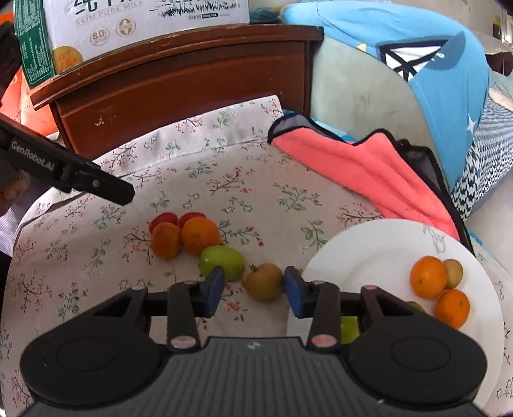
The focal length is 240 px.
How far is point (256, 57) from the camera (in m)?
0.331
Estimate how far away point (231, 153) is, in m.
0.330
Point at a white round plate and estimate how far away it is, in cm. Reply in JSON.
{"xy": [369, 257], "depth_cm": 18.1}
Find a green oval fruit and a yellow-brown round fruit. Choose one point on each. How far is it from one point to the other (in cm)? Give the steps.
Green oval fruit: at (221, 258), depth: about 17.1 cm
Yellow-brown round fruit: at (264, 281), depth: about 15.6 cm
Offset in the image plane: about 3.3 cm
Depth offset = 17.1 - 15.6 = 1.5 cm
Total distance = sqrt(offset in the image plane^2 + depth offset^2) = sqrt(3.3^2 + 1.5^2) = 3.6 cm
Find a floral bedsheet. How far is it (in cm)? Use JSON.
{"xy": [224, 180], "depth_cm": 27.8}
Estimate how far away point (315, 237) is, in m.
0.214
